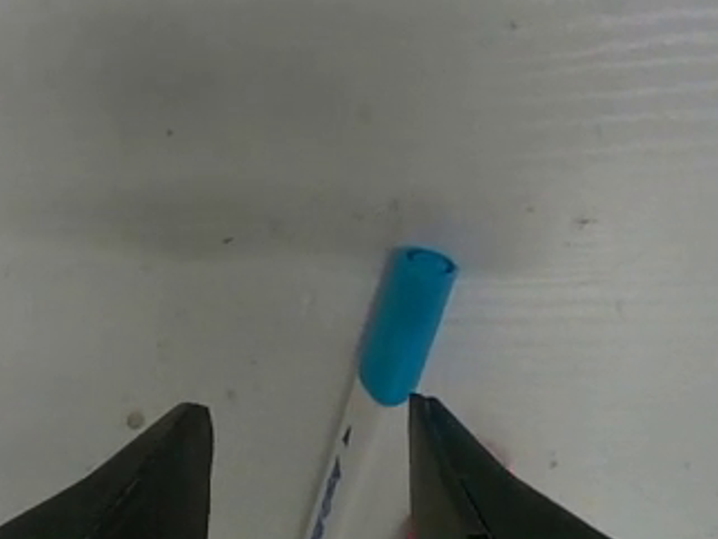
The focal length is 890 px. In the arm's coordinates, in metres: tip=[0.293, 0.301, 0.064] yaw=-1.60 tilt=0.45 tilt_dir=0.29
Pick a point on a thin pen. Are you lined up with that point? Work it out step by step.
Thin pen: at (372, 401)
Going straight down, the gripper lands at: (341, 323)
Error right in the image ≈ 0.007 m
Error up in the image ≈ -0.019 m
Image right, in the arm's axes = (cos(yaw), sin(yaw)) = (cos(-1.60), sin(-1.60)) = (-0.029, -1.000)
Image up, in the arm's axes = (-sin(yaw), cos(yaw)) = (1.000, -0.029)
Move = error right × image right + error up × image up = 0.007 × (-0.029, -1.000) + (-0.019) × (1.000, -0.029) = (-0.019, -0.006) m
Goal = tip + move = (0.293, 0.301) + (-0.019, -0.006) = (0.274, 0.295) m
Length of the move = √((-0.019)² + (-0.006)²) = 0.01992 m
Lined up (within 0.02 m)? 0.01992 < 0.02, so yes
